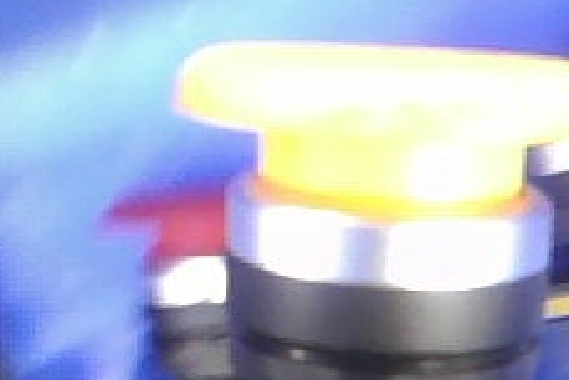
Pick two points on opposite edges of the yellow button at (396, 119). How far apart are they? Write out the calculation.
Real size ≈ 1.3 cm
Edge pixels: (393, 215), (399, 48)
Apparent size = sqrt((399 - 393)^2 + (215 - 48)^2) = 167 px
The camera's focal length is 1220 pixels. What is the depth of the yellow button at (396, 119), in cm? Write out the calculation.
Distance from the camera = focal length * real size / apparent size = 1220 * 1.3 / 167 = 9.5 cm
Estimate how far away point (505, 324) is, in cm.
9.9
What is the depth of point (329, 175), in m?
0.097
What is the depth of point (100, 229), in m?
0.235
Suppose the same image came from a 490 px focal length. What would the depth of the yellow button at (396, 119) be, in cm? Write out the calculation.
Distance from the camera = focal length * real size / apparent size = 490 * 1.3 / 167 = 3.8 cm
